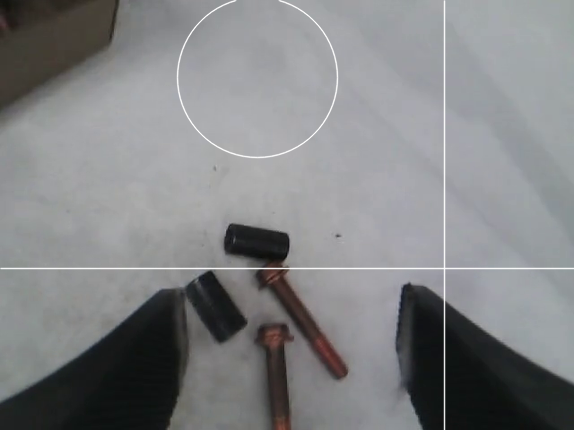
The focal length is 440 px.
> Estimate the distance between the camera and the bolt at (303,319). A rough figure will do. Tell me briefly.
The bolt at (303,319) is at a depth of 212 mm.
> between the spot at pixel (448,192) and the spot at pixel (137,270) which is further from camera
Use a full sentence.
Of the spot at pixel (448,192) and the spot at pixel (137,270), the one with the larger depth is the spot at pixel (448,192).
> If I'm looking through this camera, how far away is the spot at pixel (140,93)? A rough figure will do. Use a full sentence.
The camera sees the spot at pixel (140,93) at a depth of 236 mm.
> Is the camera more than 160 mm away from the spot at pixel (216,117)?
yes
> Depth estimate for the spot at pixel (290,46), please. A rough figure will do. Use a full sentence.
The distance from the camera to the spot at pixel (290,46) is 283 mm.
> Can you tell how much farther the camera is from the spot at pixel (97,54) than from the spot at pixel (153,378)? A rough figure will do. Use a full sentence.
Seen from the camera, the spot at pixel (97,54) lies further off than the spot at pixel (153,378) by about 142 mm.
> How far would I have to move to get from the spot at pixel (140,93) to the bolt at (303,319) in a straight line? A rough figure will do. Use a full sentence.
The 3D distance between the spot at pixel (140,93) and the bolt at (303,319) comes to 144 mm.
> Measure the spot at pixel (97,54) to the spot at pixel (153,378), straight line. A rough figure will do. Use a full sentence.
Measured point to point, the spot at pixel (97,54) and the spot at pixel (153,378) are 196 mm apart.
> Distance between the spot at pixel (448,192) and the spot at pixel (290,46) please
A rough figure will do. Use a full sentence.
The direct distance between the spot at pixel (448,192) and the spot at pixel (290,46) works out to 138 mm.
